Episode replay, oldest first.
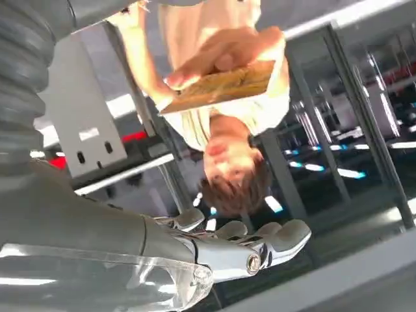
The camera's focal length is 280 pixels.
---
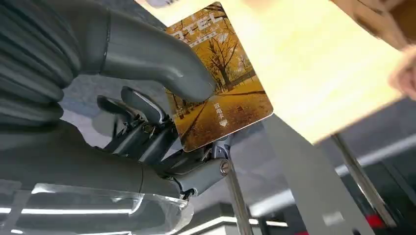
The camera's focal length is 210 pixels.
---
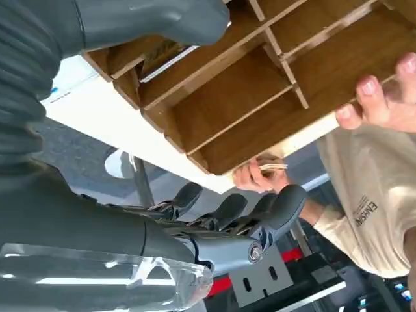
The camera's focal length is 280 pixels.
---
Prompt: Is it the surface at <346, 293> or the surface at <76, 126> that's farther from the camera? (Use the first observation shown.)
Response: the surface at <346, 293>

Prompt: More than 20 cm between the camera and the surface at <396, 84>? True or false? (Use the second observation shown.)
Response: true

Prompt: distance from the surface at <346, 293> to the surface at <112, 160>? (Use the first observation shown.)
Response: ~317.2 cm

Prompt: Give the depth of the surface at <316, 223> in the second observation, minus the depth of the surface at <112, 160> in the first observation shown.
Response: -26.2 cm

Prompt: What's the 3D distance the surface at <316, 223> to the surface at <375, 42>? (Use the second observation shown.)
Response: ~70.5 cm

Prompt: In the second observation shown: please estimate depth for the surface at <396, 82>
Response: ~36.0 cm

